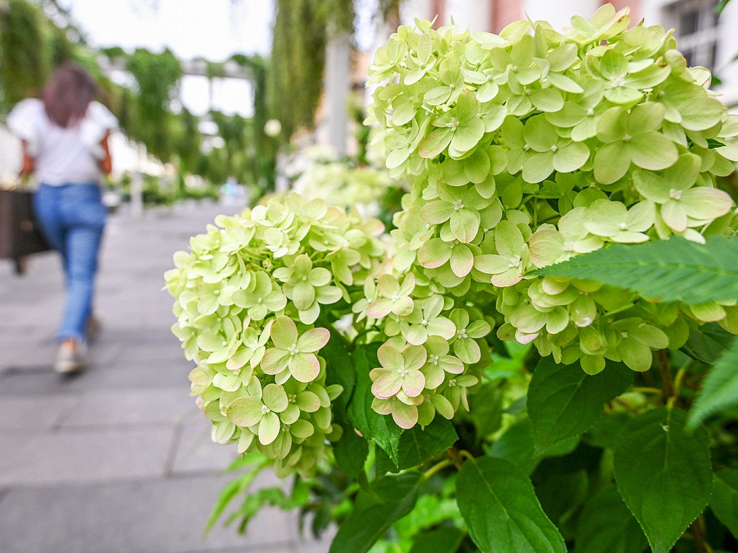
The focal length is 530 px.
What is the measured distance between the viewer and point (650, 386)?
796 millimetres

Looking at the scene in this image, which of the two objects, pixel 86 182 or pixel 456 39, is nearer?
pixel 456 39

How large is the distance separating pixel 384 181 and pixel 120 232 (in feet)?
45.9

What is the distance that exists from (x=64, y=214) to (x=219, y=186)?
170 ft

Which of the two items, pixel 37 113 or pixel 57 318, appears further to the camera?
pixel 57 318

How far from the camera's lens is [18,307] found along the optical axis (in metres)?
4.97

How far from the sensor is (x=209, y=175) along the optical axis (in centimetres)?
4707

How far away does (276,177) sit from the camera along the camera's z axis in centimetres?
555

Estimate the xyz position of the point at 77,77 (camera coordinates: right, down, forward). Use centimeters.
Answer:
(-166, -114, 303)

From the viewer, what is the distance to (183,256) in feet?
2.09

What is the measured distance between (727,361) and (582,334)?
6.9 inches

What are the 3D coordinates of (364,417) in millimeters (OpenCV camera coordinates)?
(-5, 143, 540)

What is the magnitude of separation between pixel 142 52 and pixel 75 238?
1902 centimetres

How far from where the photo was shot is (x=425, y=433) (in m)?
0.55

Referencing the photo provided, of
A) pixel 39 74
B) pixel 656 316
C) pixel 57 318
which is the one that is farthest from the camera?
pixel 39 74

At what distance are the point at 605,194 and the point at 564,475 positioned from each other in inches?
20.0

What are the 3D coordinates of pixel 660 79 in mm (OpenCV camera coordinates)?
(234, -158, 430)

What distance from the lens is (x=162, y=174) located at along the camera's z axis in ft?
110

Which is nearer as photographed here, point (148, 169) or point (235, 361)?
point (235, 361)

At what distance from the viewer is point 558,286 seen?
0.43 metres

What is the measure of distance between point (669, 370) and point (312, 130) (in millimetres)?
5625

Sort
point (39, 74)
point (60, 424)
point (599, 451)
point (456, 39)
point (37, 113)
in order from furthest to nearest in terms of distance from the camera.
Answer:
point (39, 74) → point (37, 113) → point (60, 424) → point (599, 451) → point (456, 39)

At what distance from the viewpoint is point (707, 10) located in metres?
4.04
